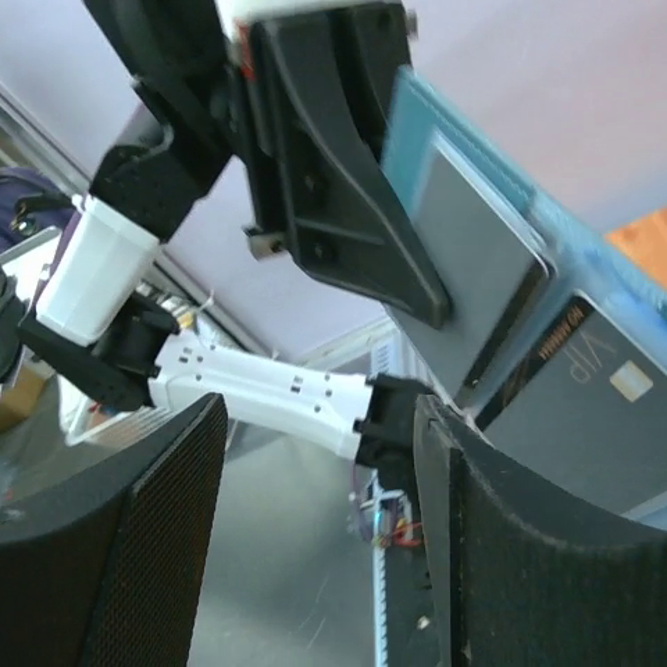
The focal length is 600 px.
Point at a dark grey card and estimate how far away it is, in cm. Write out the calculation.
Position in the image: (589, 417)
Edge pixels: (524, 357), (665, 489)
Span in pixels = √((665 − 524)² + (489 − 357)²) = 193 px
Real span ≈ 5.1 cm
Distance from the camera = focal length × real span ÷ span in pixels = 600 × 5.1 ÷ 193 = 15.9 cm
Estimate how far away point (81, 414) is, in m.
1.011
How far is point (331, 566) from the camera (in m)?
0.632
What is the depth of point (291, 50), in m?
0.209
